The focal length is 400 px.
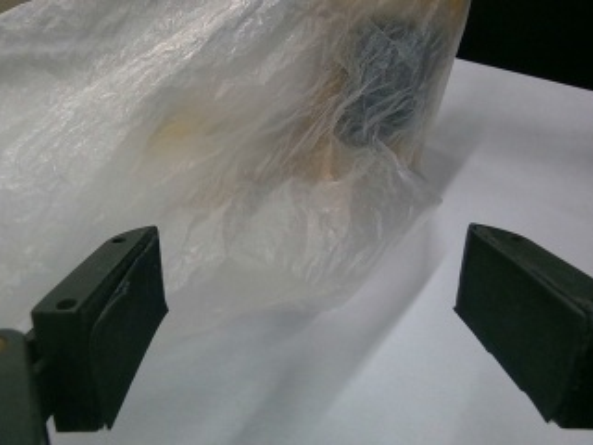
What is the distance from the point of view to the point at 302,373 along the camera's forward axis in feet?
0.566

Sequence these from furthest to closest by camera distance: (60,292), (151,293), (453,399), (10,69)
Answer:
(453,399)
(10,69)
(151,293)
(60,292)

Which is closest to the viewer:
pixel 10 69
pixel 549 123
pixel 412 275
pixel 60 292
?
pixel 60 292

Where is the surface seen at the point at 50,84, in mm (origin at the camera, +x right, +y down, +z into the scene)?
(-88, -49, 138)

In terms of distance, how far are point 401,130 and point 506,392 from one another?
16.9 centimetres

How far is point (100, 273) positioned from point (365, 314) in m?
0.152

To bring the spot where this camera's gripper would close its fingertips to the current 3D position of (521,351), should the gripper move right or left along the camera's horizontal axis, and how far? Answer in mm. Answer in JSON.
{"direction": "right", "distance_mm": 40}

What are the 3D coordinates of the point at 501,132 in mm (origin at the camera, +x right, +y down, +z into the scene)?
(191, -84, 387)

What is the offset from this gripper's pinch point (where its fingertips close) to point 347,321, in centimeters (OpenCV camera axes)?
(2.2, 4.0, 8.3)

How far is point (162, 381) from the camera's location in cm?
16.2

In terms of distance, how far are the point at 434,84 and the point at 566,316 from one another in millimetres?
243

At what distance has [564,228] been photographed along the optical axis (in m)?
0.277

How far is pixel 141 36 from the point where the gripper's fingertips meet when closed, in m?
0.105

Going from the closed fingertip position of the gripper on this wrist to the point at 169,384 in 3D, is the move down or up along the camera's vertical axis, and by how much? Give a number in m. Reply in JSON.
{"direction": "down", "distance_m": 0.059}

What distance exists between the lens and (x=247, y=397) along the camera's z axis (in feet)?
0.529

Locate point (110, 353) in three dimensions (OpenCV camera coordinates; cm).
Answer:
(-3.3, 2.3, 6.9)

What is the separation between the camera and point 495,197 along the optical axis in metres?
0.298

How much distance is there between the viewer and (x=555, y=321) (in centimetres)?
7.1

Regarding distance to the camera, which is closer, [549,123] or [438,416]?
[438,416]

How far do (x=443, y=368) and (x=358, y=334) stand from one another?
0.039 metres

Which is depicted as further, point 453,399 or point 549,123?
point 549,123

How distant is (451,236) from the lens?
25.7 centimetres

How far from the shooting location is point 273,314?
0.640ft

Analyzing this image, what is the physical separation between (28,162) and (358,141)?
16.2 centimetres

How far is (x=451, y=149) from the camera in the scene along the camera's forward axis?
0.350 meters

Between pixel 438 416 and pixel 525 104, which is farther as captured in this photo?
pixel 525 104

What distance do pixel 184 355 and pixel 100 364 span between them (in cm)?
11.3
